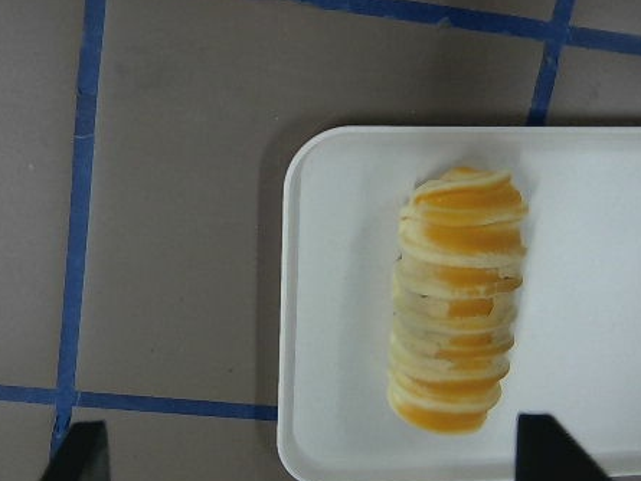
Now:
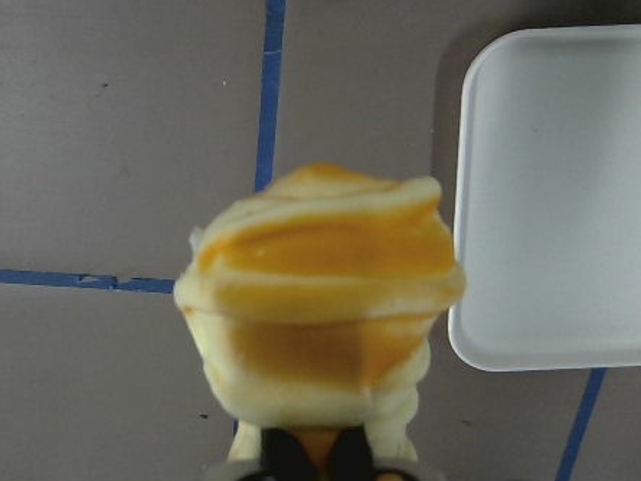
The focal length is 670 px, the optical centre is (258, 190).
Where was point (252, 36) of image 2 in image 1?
[62, 118]
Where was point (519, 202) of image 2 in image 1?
[350, 305]
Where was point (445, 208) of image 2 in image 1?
[272, 311]
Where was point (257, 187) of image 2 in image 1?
[67, 280]
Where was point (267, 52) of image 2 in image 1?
[78, 136]
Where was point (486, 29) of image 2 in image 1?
[309, 124]
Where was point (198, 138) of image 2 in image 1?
[1, 225]
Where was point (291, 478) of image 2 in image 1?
on the gripper
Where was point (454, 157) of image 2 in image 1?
[281, 256]
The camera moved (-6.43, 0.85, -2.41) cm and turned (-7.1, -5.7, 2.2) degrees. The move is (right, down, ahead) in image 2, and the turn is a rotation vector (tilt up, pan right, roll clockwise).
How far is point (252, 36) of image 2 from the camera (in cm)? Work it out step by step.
Same point in image 1: (62, 118)
Lens distortion: small
With the camera's turn undone = (62, 118) rotated by (7.1, 5.7, -2.2) degrees = (125, 42)
Parallax in x = 125 - 252 = -127 px
Pixels from centre = 125 - 258 = -133 px
Depth = (focal length * move right - pixels from centre * move ahead) / parallax = (670 * (-6.43) - (-133) * (-2.41)) / (-127) = (-4308.1 - 320.53) / (-127) = -4628.63 / (-127) = 36.4 cm
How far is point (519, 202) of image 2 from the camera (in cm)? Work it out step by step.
Same point in image 1: (350, 305)
Lens distortion: small
With the camera's turn undone = (350, 305) rotated by (7.1, 5.7, -2.2) degrees = (420, 217)
Parallax in x = 420 - 519 = -99 px
Pixels from centre = 420 - 258 = 162 px
Depth = (focal length * move right - pixels from centre * move ahead) / parallax = (670 * (-6.43) - 162 * (-2.41)) / (-99) = (-4308.1 - (-390.42)) / (-99) = -3917.68 / (-99) = 39.6 cm
